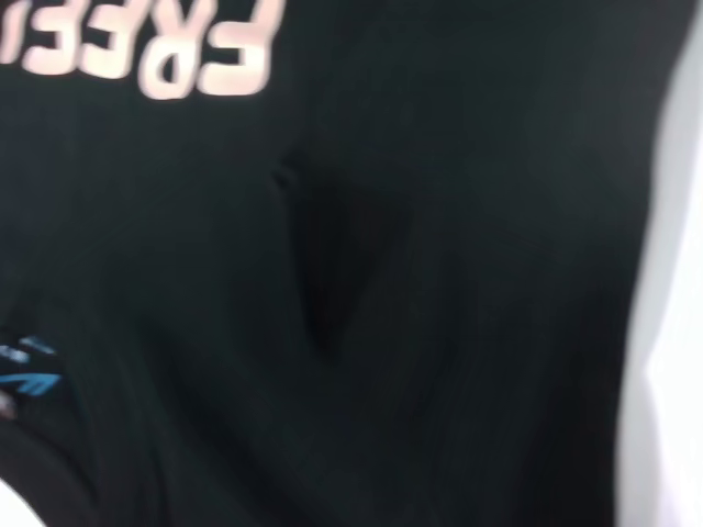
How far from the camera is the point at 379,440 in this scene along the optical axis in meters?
0.23

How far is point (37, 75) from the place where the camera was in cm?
34.6

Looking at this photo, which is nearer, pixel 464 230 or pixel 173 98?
pixel 464 230

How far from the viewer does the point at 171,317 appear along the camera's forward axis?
0.28 metres

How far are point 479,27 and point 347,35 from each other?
55 millimetres

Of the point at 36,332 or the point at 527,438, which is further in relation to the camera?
the point at 36,332

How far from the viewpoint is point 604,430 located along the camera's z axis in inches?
7.99

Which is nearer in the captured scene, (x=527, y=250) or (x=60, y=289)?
(x=527, y=250)

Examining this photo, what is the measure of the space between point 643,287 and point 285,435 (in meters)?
0.13

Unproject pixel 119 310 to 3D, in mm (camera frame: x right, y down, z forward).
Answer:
(-103, 19, 290)

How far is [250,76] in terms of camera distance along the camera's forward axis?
0.940 ft

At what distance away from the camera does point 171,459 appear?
26.2cm

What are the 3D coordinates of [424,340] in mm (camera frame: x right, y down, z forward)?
(23, 26, 231)

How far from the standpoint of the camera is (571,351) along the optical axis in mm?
211

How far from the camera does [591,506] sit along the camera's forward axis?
200 millimetres

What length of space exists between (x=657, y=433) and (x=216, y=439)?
15.5cm

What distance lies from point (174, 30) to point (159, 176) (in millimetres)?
71
